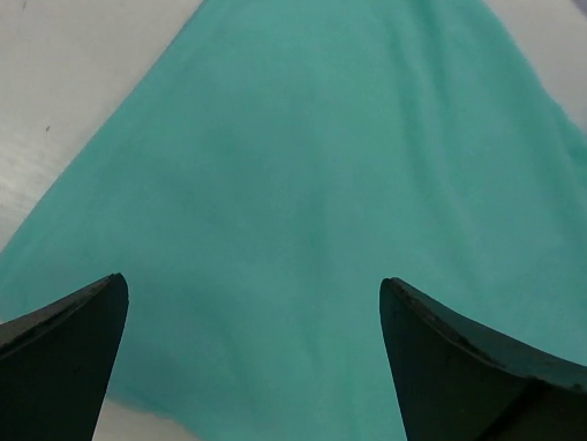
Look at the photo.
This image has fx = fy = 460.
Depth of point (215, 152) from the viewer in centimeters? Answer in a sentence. The camera sees point (215, 152) at a depth of 28.9 cm.
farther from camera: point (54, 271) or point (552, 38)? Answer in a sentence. As for point (54, 271) and point (552, 38), the farther away is point (552, 38).
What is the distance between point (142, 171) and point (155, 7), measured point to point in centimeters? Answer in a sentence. Point (155, 7) lies at a distance from point (142, 171) of about 10.1 cm.
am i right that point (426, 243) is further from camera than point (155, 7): Yes.
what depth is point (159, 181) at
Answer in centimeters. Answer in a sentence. In this image, the depth of point (159, 181) is roughly 27.3 cm.
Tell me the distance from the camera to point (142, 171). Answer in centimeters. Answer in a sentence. Judging by eye, point (142, 171) is 26.8 cm from the camera.
